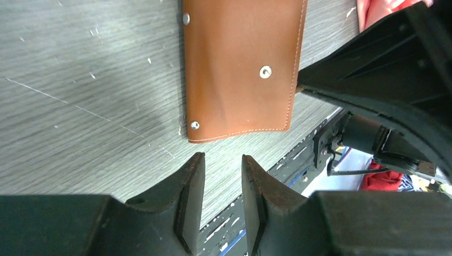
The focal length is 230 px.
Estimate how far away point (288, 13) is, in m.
0.150
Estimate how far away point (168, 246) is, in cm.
6.1
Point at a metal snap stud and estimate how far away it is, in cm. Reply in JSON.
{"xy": [266, 70], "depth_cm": 16.7}
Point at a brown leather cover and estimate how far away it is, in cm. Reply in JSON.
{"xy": [243, 33], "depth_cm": 15.1}
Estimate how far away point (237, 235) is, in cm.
28.9
